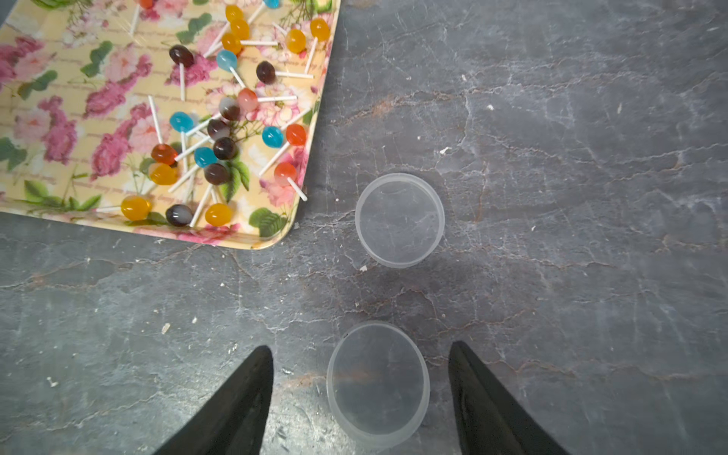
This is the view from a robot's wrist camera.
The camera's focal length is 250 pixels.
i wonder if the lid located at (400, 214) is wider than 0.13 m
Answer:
No
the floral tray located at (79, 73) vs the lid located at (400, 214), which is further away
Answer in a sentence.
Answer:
Checking the floral tray located at (79, 73) against the lid located at (400, 214), the farther from the camera turns out to be the floral tray.
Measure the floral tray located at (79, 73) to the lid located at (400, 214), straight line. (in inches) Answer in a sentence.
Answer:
Taking depth into account, the floral tray located at (79, 73) and the lid located at (400, 214) are 12 in apart.
